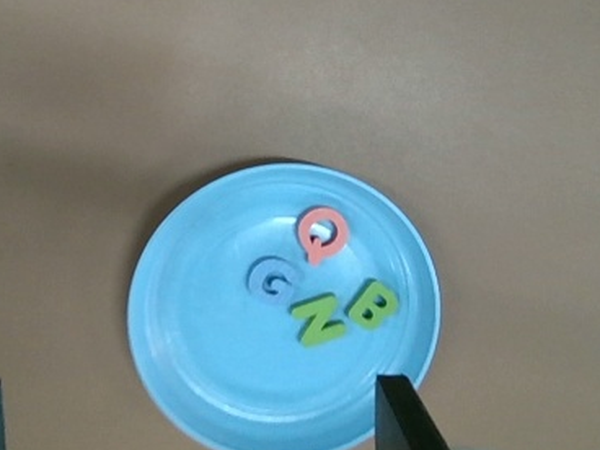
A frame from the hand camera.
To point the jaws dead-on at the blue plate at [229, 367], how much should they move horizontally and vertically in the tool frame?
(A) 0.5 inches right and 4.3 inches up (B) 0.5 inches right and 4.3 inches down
B
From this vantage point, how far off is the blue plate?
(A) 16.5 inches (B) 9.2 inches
A
